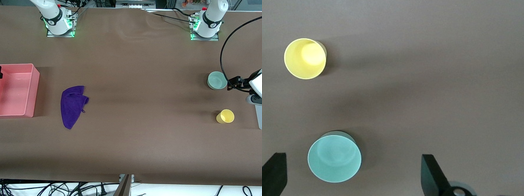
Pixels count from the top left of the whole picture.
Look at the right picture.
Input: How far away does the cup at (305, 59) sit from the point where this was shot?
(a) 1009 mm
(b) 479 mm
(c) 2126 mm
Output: (b) 479 mm
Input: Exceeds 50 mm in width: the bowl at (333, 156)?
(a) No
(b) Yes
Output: (b) Yes
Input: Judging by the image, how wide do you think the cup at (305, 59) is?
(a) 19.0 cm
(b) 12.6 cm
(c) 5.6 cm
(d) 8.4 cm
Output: (d) 8.4 cm
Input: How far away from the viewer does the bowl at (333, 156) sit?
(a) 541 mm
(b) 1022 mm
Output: (a) 541 mm
